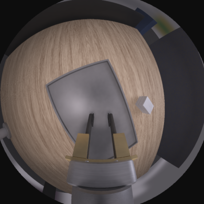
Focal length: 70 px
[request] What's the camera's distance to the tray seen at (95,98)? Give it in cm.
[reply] 17.1cm.
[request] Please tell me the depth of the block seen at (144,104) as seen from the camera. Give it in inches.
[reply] 6.8in.
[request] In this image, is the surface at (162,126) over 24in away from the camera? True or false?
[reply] False.
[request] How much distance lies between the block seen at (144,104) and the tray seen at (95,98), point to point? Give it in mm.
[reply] 145mm.
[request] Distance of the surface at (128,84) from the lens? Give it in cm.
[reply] 19.8cm.
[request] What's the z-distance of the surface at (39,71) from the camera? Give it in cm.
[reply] 12.9cm.
